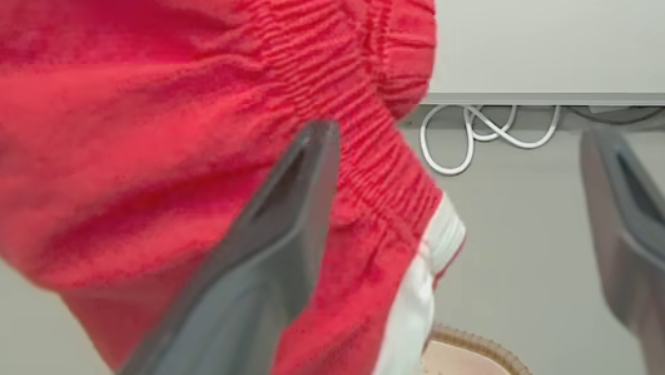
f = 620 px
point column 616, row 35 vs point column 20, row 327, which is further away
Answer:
For point column 616, row 35 versus point column 20, row 327, the deeper object is point column 20, row 327.
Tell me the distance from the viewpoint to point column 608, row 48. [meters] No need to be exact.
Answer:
The distance between the lens and point column 608, row 48 is 0.68 meters.
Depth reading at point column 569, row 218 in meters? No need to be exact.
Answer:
Seen from the camera, point column 569, row 218 lies at a depth of 0.70 meters.
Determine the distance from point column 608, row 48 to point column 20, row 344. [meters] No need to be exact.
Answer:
The Euclidean distance from point column 608, row 48 to point column 20, row 344 measures 0.78 meters.
